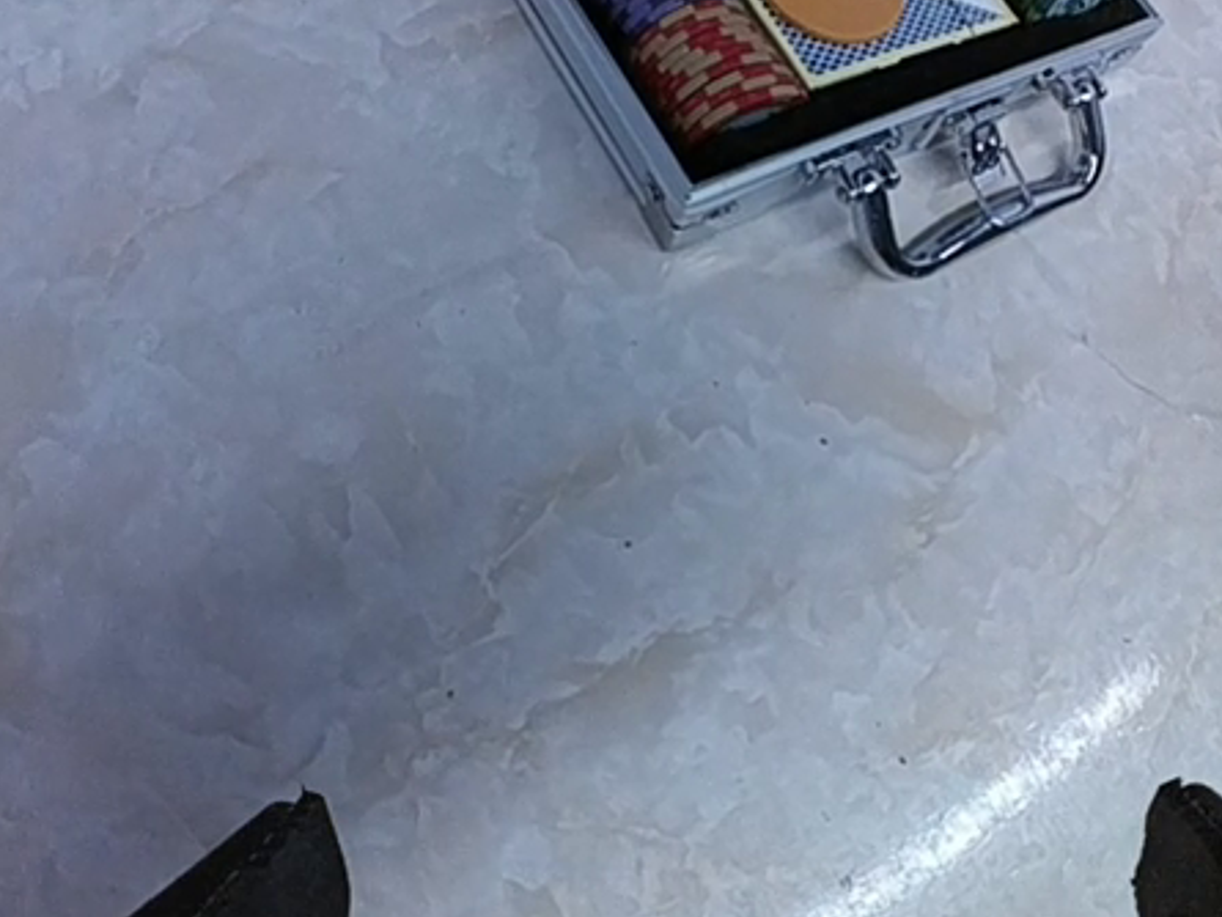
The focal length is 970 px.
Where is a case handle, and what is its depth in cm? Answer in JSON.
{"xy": [1017, 201], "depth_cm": 29.9}
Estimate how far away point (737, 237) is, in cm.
28.3
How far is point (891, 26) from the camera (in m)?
0.289
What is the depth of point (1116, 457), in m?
0.290
